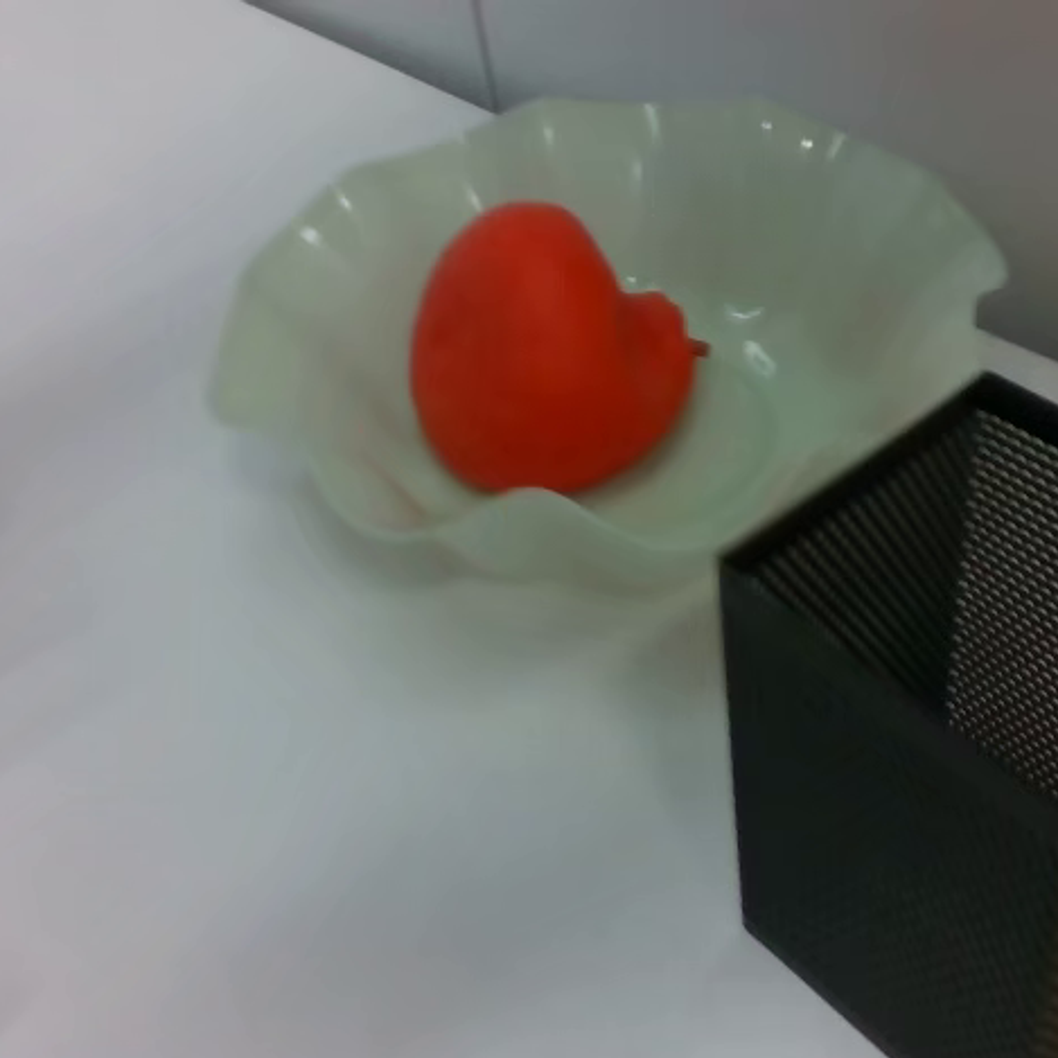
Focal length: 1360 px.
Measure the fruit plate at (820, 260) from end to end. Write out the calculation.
Physical size ≈ 20.4 cm
Edge pixels: (222, 345), (975, 345)
Size in the image = 975 - 222 = 753 px
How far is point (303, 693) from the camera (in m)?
0.355
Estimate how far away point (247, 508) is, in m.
0.410
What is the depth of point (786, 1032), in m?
0.280
